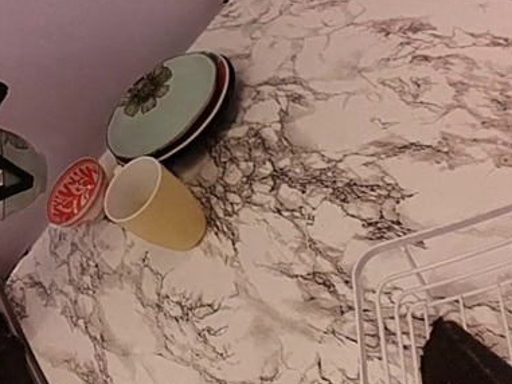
<question>Need to know how long the yellow mug at (145, 200) is before moving on. Give it in cm.</question>
<answer>12.0</answer>
<question>how wide would u say the yellow mug at (145, 200) is
Give it in cm.</question>
<answer>7.4</answer>
<question>Along the viewing direction, how far away is the pale green plate at (167, 100) in cm?</question>
<answer>69.3</answer>
<question>Roughly how far is the small red-and-white bowl at (74, 203) from the pale green plate at (167, 100) in the actual scene in cm?</question>
<answer>21.0</answer>
<question>quick check: the yellow mug at (145, 200) or the small red-and-white bowl at (74, 203) closer to cam?</question>
<answer>yellow mug</answer>
